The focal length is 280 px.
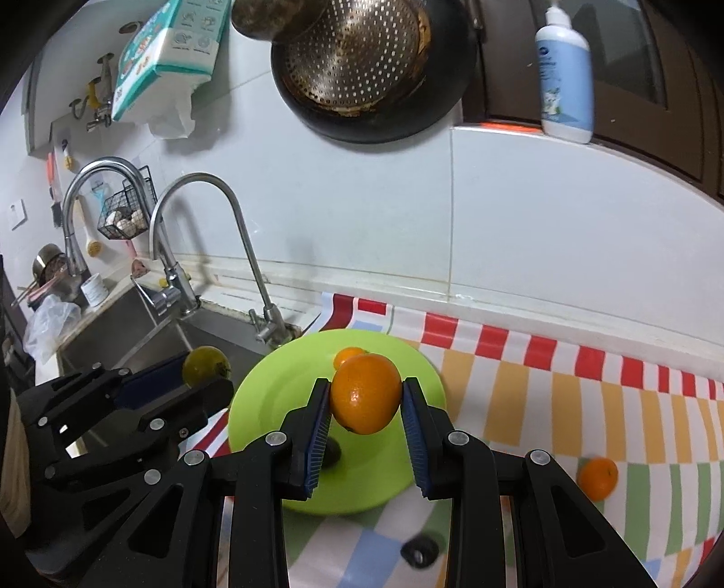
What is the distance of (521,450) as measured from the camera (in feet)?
0.679

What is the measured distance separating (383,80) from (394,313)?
0.276 metres

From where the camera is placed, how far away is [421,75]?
0.554 ft

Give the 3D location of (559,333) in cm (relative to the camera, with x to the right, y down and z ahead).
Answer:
(23.4, 2.7, 27.9)

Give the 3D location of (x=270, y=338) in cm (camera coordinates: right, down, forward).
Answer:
(-13.0, 3.7, 36.2)

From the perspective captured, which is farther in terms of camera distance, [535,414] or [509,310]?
[509,310]

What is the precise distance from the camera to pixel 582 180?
7.44 inches

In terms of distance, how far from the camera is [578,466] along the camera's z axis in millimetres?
175

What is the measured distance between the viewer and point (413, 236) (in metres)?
0.316

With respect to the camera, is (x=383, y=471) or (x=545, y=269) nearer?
(x=383, y=471)

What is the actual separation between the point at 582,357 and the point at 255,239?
1.689ft

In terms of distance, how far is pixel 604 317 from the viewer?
0.819ft

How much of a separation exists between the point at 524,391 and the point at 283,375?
0.888ft

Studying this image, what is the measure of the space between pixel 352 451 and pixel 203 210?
494mm

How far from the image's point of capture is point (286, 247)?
16.28 inches

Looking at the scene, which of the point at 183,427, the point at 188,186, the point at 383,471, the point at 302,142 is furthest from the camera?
the point at 188,186

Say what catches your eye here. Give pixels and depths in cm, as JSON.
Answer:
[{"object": "green plate", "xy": [272, 407], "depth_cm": 27.4}, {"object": "orange", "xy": [365, 394], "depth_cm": 10.4}, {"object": "dark fruit", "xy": [333, 452], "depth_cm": 21.3}]

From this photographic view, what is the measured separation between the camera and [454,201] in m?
0.269
